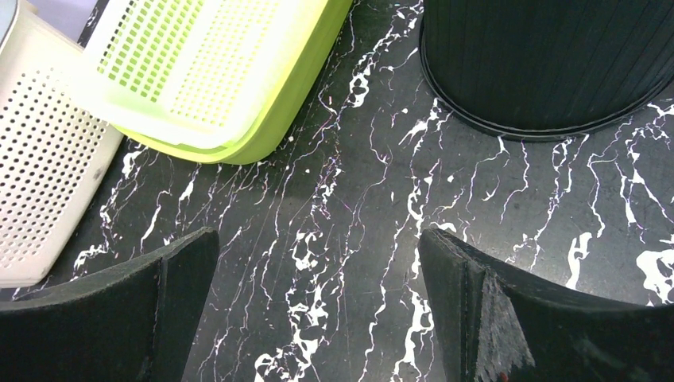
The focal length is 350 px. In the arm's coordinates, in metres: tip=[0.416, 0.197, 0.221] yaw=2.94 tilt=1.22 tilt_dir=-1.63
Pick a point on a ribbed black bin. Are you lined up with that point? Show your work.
Ribbed black bin: pixel (548, 64)
Spot straight below the gripper: (400, 273)
Error right in the image ≈ 0.129 m
Error up in the image ≈ 0.125 m
Image right, in the arm's axes = (cos(yaw), sin(yaw)) = (cos(2.94), sin(2.94)) = (-0.980, 0.200)
Image up, in the arm's axes = (-sin(yaw), cos(yaw)) = (-0.200, -0.980)
Move = error right × image right + error up × image up = 0.129 × (-0.980, 0.200) + 0.125 × (-0.200, -0.980) = (-0.151, -0.097) m
New position = tip + move = (0.416, 0.197) + (-0.151, -0.097) = (0.265, 0.100) m
Distance to move = √((-0.151)² + (-0.097)²) = 0.179 m
Lined up (within 0.02 m)? 0.179 ≥ 0.02, so no
